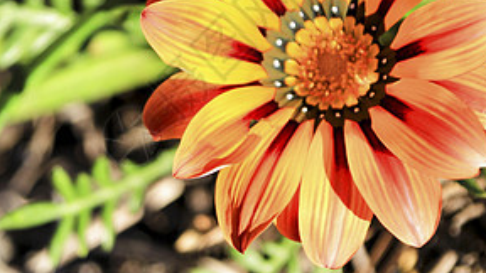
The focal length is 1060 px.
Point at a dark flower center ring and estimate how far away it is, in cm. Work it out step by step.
Position in the image: (328, 61)
Edge pixels: (284, 16), (370, 107)
Span in the image = √((370 − 284)² + (107 − 16)²) = 125 px
Real span ≈ 2.4 cm
Distance from the camera = focal length × real span / span in the image = 1060 × 2.4 / 125 = 20.4 cm
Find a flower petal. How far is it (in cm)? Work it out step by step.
Position in the image: (331, 203)
Edge pixels: (324, 122), (334, 268)
Span in the image = √((334 − 324)² + (268 − 122)²) = 146 px
Real span ≈ 2.5 cm
Distance from the camera = focal length × real span / span in the image = 1060 × 2.5 / 146 = 18.2 cm
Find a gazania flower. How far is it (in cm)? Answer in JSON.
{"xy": [328, 66], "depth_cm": 20.1}
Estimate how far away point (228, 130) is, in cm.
18.7
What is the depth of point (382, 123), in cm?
18.5
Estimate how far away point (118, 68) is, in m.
0.304
